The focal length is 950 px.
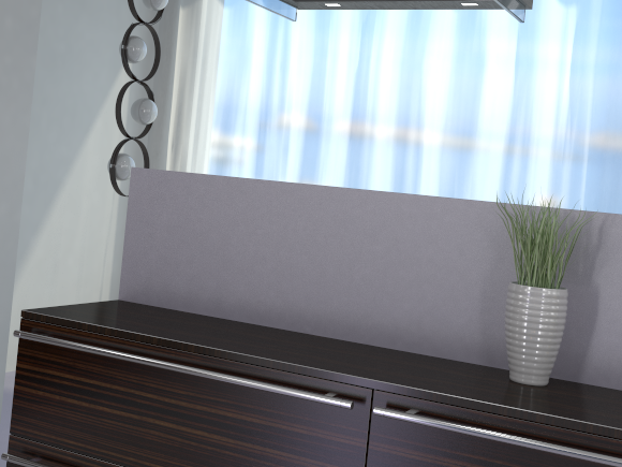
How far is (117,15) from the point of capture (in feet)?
20.5

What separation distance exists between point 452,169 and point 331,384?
3549mm

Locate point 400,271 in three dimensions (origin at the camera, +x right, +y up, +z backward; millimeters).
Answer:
(255, -106, -2754)

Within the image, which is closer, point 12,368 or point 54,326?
point 54,326

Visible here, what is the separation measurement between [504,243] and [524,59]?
10.4 ft

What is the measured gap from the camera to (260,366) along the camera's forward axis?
2415mm

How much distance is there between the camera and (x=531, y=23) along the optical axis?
554 centimetres

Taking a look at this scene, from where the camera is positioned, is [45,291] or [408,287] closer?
[408,287]

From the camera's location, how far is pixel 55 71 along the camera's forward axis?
5765 mm

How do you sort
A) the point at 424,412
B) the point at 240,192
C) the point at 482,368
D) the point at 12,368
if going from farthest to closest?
the point at 12,368
the point at 240,192
the point at 482,368
the point at 424,412

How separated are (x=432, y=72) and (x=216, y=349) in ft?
12.1

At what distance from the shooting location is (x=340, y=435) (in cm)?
232

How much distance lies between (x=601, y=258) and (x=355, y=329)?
72cm

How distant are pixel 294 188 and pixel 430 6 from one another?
1.19 m

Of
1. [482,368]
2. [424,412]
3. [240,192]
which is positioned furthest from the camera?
[240,192]

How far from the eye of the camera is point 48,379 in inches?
106

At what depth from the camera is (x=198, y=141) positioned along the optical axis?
21.4 feet

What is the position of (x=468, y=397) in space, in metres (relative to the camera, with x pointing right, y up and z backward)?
(0.35, -0.37, -2.20)

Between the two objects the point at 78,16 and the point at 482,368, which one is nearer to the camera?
the point at 482,368

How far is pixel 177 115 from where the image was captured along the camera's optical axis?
652 centimetres

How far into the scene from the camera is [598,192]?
5363mm

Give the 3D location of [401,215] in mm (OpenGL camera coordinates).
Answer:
(259, 53, -2751)

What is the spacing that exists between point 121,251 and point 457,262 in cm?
430
